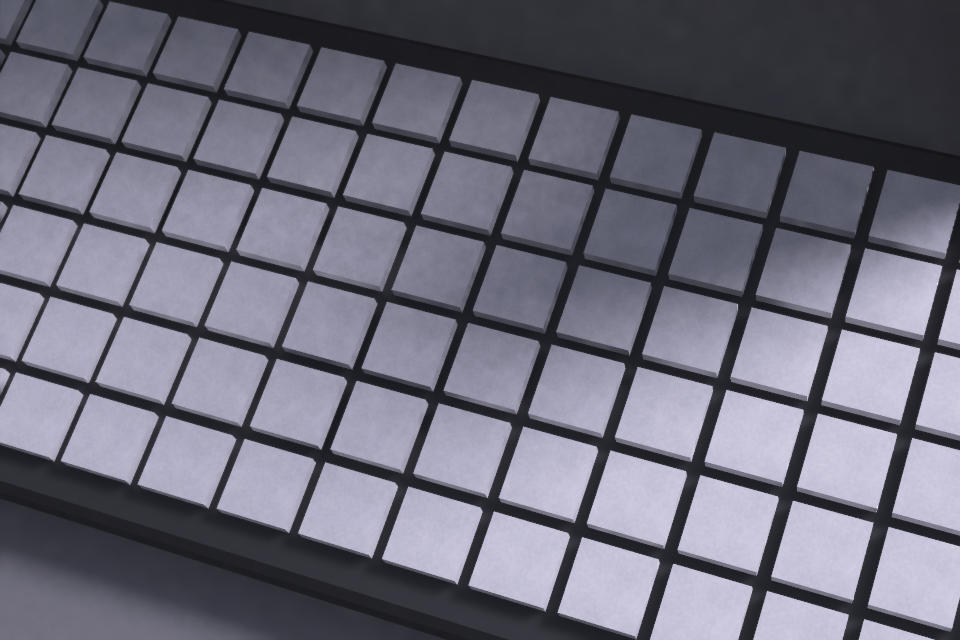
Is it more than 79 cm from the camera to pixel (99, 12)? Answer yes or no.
no
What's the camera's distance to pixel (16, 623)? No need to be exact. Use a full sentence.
Along the camera's viewing axis, pixel (16, 623) is 37 cm out.
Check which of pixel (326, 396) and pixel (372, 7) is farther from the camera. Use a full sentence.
Of pixel (326, 396) and pixel (372, 7), the more remote from the camera is pixel (372, 7).
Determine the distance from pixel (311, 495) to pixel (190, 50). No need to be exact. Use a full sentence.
Measured point to point, pixel (311, 495) and pixel (190, 50) are 12 cm apart.
